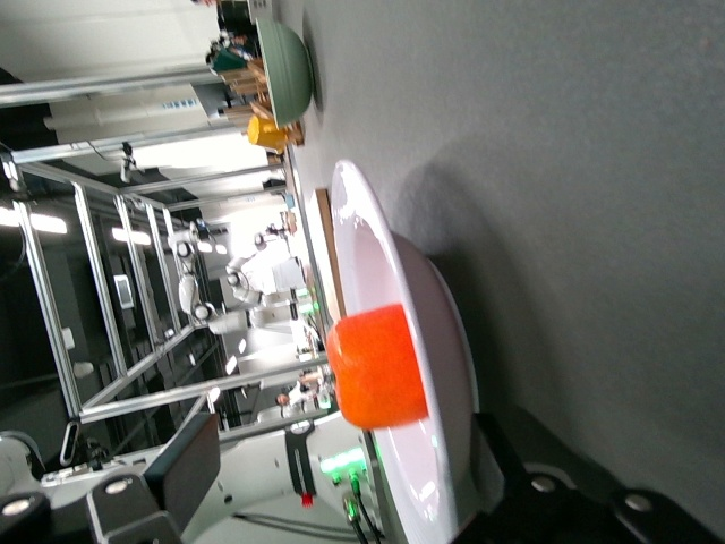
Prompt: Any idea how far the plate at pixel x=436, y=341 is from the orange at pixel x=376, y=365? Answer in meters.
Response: approximately 0.073 m

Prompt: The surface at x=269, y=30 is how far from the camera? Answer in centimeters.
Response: approximately 52.5 cm

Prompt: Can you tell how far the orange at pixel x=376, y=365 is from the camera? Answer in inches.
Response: approximately 8.2 in

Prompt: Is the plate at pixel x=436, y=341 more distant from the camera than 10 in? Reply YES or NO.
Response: NO

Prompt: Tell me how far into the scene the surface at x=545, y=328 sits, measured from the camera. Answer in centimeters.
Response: approximately 12.9 cm

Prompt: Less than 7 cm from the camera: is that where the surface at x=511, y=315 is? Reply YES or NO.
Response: NO

